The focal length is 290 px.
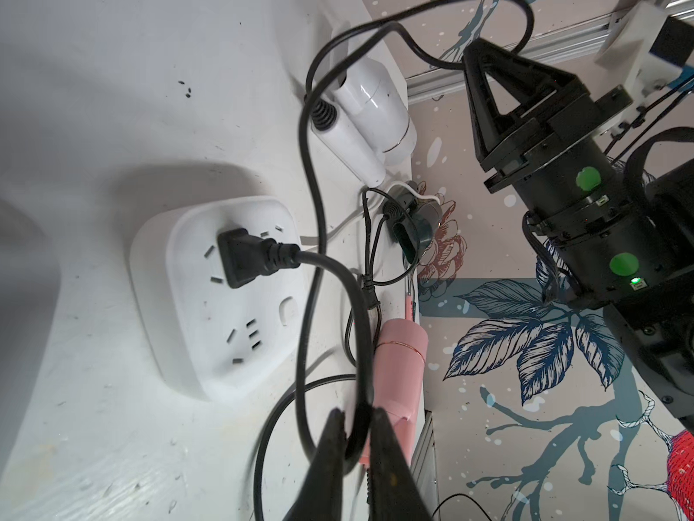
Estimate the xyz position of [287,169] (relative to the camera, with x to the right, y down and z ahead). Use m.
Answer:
(-0.049, -0.071, 0.243)

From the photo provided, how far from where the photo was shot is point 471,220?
0.638m

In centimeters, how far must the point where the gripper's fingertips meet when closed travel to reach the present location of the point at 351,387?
25.3

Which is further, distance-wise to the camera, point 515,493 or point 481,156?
point 515,493

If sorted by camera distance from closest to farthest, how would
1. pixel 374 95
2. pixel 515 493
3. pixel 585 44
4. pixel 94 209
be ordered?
pixel 94 209 < pixel 374 95 < pixel 585 44 < pixel 515 493

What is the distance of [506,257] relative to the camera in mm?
604

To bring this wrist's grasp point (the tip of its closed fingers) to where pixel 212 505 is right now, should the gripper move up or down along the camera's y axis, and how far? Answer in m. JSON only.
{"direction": "down", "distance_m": 0.082}

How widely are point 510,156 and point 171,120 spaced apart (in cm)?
20.6

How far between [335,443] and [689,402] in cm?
25.5

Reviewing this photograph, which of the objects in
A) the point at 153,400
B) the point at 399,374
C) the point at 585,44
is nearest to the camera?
the point at 153,400

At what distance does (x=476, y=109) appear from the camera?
0.709 feet

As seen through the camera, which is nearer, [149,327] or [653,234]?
[149,327]

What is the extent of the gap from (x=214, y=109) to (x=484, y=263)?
596mm

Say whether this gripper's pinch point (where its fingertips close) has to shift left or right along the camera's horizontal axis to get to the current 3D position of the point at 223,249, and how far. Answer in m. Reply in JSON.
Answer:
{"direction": "left", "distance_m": 0.064}

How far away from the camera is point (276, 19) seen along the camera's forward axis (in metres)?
0.237

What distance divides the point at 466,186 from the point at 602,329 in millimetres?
362

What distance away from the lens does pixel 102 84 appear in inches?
5.06

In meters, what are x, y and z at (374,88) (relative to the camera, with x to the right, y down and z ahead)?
(0.028, -0.160, 0.287)

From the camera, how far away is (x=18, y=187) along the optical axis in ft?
0.348

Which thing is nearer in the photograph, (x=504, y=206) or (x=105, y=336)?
(x=105, y=336)

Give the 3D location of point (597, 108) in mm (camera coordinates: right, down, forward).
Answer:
(149, -85, 167)

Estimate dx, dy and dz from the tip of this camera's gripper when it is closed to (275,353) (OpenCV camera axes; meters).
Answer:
(-0.047, 0.004, 0.085)

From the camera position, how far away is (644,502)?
52.5 centimetres

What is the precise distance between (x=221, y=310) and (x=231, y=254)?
26mm

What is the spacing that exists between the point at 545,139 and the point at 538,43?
0.564m

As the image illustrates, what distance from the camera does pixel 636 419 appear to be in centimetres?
51.5

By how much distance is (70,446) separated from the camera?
0.118m
